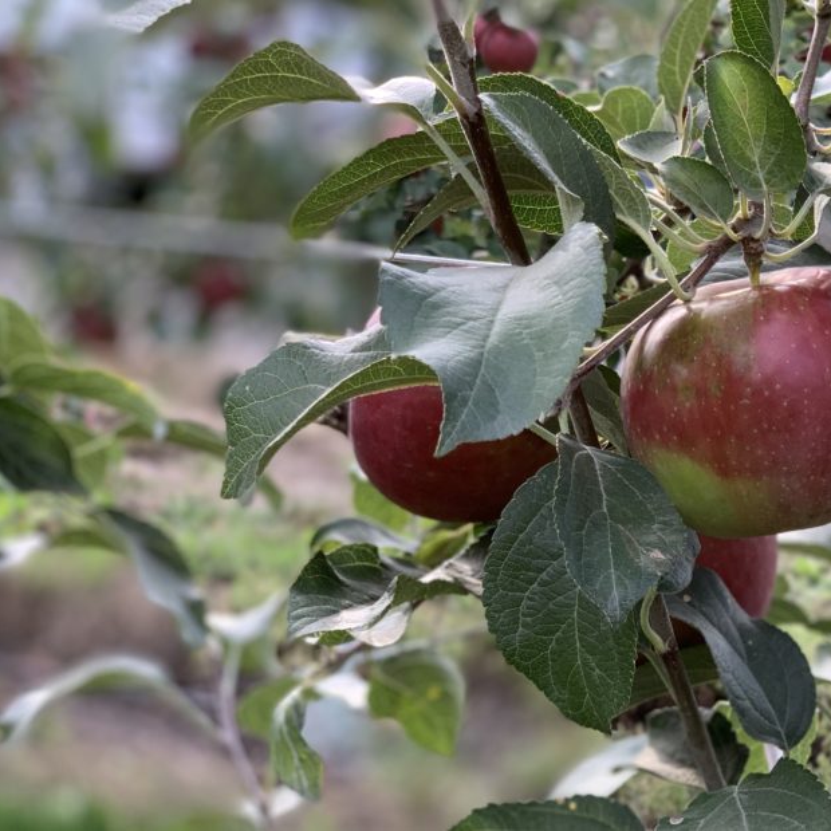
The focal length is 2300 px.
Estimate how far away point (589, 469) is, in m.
0.586
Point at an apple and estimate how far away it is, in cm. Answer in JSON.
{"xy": [768, 402], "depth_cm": 59.9}
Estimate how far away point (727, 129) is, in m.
0.576
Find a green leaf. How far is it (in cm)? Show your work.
Location: (552, 611)
Edge pixels: (507, 504), (605, 731)
Apparent span = sqrt((605 - 507)^2 + (731 - 504)^2) = 247 px
True span: about 6.4 cm
Depth = focal length * true span / apparent span = 2300 * 6.4 / 247 = 59.6 cm
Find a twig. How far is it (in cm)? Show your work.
Location: (684, 697)
Edge pixels: (652, 601), (716, 790)
Apparent span = sqrt((716 - 652)^2 + (790 - 601)^2) = 200 px
True span: about 5.7 cm
Depth = focal length * true span / apparent span = 2300 * 5.7 / 200 = 65.5 cm
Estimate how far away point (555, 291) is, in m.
0.521
